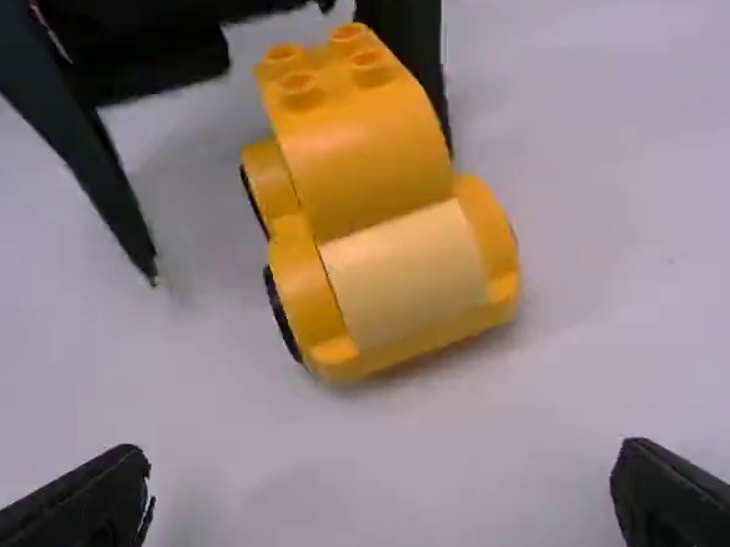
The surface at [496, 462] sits 4.2 inches from the camera.
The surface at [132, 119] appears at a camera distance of 10.1 inches.
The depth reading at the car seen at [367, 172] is 4.1 inches.
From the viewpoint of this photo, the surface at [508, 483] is 4.1 inches away.
